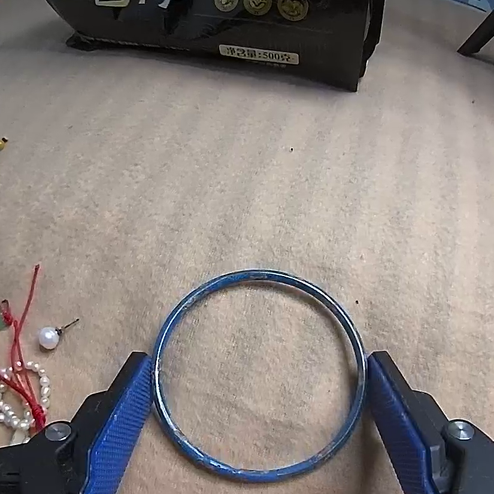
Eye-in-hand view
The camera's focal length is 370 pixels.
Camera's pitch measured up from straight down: 30 deg
